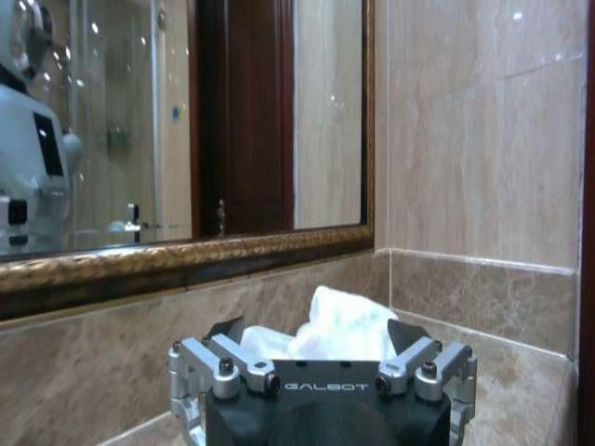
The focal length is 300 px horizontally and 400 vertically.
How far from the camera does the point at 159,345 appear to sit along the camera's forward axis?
1.278ft

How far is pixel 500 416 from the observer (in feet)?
1.317

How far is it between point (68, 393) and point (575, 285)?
2.513 feet

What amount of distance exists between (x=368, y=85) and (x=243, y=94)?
0.838m

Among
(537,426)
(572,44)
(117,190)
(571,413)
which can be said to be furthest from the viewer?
(117,190)

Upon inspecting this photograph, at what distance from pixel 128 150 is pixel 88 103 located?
1.395 ft

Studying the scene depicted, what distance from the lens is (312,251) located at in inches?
22.75

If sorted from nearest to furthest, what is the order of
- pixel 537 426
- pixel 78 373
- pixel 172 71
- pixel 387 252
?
pixel 78 373 < pixel 537 426 < pixel 387 252 < pixel 172 71

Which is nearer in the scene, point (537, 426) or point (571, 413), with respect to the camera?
point (537, 426)

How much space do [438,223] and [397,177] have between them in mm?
135

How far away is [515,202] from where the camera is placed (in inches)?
23.68

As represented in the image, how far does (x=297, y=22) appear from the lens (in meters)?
0.991

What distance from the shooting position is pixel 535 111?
1.897 ft

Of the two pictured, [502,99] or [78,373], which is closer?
[78,373]

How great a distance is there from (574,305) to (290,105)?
81.6 cm

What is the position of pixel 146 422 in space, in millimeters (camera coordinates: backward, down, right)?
(-379, 185, -195)

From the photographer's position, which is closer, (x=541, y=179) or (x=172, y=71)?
(x=541, y=179)

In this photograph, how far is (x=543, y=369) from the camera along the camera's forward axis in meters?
0.507

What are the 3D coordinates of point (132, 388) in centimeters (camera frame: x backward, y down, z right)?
(-36.8, 14.9, -20.6)

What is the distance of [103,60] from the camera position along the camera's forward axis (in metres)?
1.514

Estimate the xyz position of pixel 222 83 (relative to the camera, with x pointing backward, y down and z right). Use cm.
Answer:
(-148.1, -52.4, -38.6)

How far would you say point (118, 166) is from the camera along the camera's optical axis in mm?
1995

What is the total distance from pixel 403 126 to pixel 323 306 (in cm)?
52.1
